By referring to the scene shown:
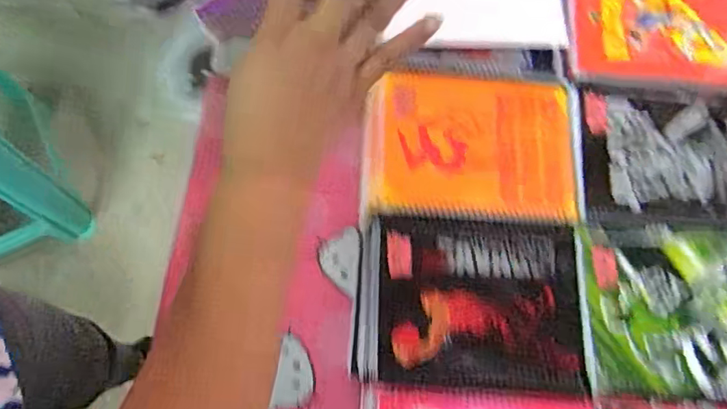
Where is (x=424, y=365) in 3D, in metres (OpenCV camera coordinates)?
(0.056, 0.151, 0.496)

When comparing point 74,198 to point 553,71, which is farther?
point 74,198

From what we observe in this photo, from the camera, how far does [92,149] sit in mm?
1316

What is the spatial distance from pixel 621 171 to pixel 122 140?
1167 mm

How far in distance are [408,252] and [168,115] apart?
1.02m

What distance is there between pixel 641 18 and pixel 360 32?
0.46m

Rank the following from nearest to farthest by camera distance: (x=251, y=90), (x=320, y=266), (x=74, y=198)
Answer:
(x=251, y=90) → (x=320, y=266) → (x=74, y=198)

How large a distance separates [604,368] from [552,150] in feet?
0.73

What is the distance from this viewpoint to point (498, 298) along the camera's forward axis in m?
0.52

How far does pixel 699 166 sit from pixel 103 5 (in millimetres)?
1324

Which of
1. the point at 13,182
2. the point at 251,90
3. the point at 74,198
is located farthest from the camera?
the point at 74,198

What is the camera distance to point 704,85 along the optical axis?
2.062 ft

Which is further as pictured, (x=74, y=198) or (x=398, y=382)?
(x=74, y=198)

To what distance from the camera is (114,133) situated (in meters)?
1.33

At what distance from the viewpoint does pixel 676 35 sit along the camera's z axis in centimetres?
64.7

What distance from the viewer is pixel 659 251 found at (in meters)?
0.56

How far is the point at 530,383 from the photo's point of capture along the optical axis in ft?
1.66

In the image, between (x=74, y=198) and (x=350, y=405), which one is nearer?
(x=350, y=405)

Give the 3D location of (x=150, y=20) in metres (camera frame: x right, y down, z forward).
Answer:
(-0.540, -0.465, 1.339)

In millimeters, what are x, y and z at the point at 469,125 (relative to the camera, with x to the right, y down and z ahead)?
(109, -82, 580)

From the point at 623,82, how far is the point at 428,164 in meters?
0.24

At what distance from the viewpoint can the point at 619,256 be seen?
0.55 m

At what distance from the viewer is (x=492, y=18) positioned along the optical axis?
2.030 feet
